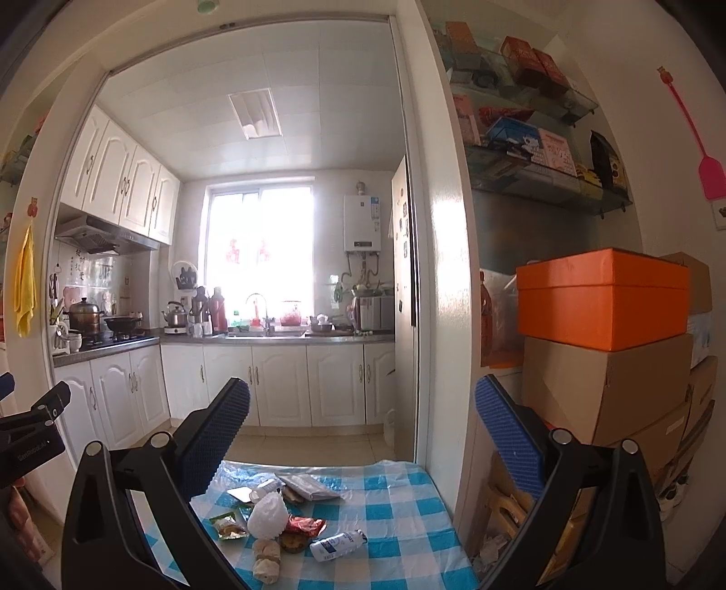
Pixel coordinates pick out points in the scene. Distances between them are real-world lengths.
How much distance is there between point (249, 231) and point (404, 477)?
2.511 metres

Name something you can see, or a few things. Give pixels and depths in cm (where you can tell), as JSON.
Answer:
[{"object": "green snack packet", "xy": [228, 525]}, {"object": "orange box", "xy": [604, 297], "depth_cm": 23.4}, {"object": "white crumpled bag", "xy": [268, 515], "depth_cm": 34.6}, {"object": "small white bottle", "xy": [338, 545]}, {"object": "red wrapper", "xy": [303, 525], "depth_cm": 37.8}]

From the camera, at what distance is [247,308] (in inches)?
95.63

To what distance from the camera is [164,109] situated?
1157mm

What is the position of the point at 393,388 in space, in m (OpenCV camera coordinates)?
(0.210, 0.645, 1.998)

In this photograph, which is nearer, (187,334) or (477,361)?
(477,361)

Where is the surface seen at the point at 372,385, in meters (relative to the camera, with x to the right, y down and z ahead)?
(0.055, 0.621, 1.984)

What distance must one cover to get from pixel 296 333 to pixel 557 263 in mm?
2060

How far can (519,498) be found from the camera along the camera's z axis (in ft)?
1.063

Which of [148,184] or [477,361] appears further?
[148,184]

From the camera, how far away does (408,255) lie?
134.6cm

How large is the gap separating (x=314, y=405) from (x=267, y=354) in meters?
0.510

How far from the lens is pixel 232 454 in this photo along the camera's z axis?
1.556 metres

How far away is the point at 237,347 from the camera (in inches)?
73.75

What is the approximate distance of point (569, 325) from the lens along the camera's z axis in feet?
0.977

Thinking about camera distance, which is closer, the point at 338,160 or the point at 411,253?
the point at 411,253

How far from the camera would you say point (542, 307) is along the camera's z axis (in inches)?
14.33

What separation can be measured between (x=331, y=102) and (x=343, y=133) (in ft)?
1.359
